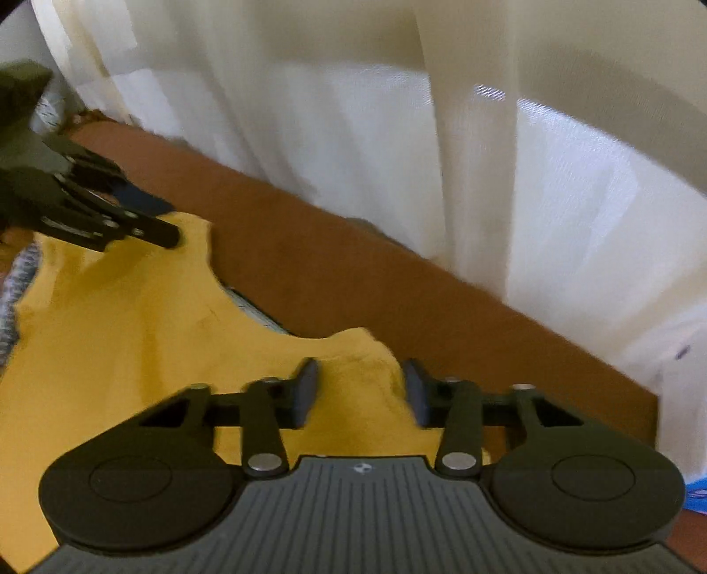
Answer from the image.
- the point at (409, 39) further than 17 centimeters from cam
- nope
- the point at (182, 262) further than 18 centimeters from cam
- yep
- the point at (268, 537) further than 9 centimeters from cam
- nope
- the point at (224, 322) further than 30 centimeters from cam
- nope
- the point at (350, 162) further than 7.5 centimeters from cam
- yep
